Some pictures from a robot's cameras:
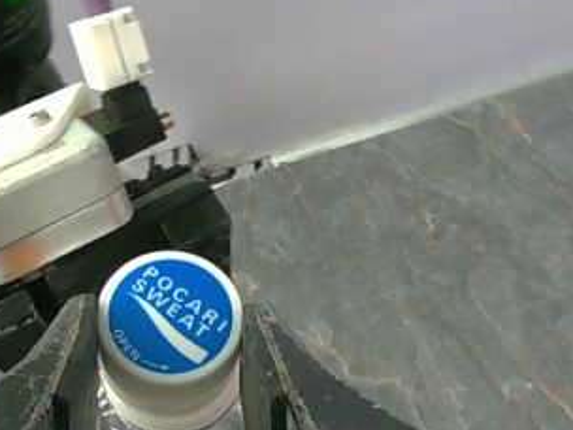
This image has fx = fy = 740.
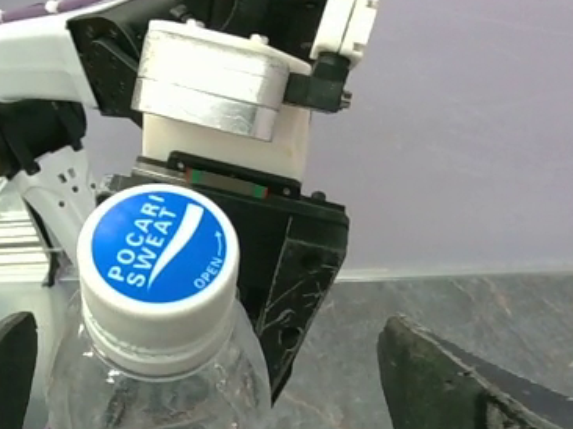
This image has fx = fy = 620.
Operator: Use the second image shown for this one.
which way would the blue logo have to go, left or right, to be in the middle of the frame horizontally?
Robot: Right.
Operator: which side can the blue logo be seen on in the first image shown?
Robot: Left.
